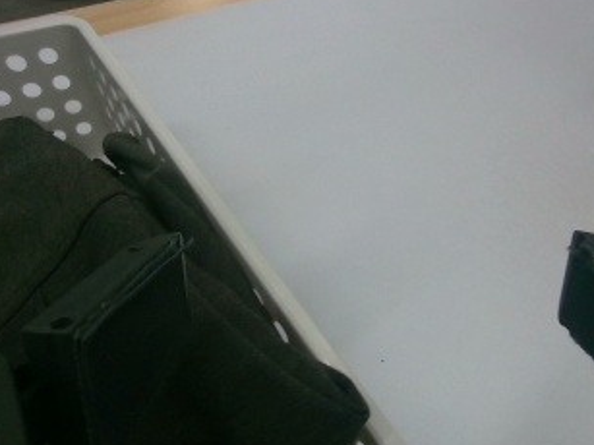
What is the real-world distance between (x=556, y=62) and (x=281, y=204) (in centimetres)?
30.8

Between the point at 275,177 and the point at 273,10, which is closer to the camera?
the point at 275,177

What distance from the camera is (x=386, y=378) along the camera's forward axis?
201 millimetres

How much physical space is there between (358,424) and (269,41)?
13.89 inches

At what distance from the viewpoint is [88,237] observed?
15.6 cm

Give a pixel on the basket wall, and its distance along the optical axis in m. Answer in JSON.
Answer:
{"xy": [217, 217], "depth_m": 0.153}

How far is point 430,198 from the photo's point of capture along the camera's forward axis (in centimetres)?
27.0

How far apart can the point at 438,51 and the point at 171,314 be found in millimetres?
377

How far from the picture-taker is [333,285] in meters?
0.232

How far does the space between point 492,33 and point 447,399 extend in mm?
364

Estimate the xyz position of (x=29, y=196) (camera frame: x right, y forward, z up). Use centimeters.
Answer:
(-11.0, 18.5, 1.1)

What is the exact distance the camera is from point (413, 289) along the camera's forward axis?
0.230m

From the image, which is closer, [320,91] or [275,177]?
[275,177]

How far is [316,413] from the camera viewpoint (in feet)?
0.308

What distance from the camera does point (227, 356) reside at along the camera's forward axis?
10.5 cm

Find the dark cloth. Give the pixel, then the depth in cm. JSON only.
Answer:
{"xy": [33, 231], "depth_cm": 17.3}

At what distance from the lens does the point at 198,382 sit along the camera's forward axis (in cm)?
10.7

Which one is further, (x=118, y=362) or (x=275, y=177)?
(x=275, y=177)

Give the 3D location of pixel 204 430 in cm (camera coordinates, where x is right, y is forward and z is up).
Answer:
(-2.3, 10.8, -5.2)
